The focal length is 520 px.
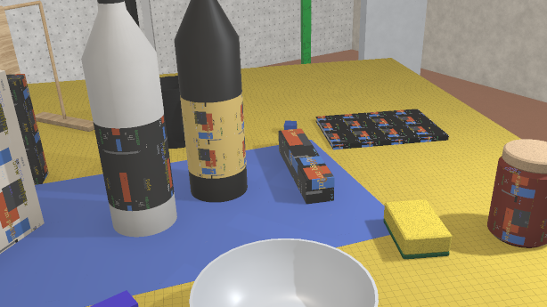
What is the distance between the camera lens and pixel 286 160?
0.871 metres

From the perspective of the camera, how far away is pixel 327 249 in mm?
567

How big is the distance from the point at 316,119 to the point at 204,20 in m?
0.439

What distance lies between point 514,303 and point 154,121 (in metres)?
0.462

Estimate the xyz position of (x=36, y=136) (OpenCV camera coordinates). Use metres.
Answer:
(-0.377, -0.027, 0.834)

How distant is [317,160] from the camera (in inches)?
31.41

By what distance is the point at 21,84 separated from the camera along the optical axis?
0.788m

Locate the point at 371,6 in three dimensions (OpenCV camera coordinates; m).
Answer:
(0.486, -0.732, 2.599)

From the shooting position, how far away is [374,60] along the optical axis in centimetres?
150.4

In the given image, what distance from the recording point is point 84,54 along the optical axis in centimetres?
61.4

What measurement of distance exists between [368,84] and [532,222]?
0.723 m

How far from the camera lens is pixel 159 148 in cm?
66.3

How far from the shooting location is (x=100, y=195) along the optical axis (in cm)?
80.0

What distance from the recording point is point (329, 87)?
1.273 m

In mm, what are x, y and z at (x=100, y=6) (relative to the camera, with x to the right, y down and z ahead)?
(-198, -168, 600)

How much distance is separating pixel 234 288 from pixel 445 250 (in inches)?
10.33
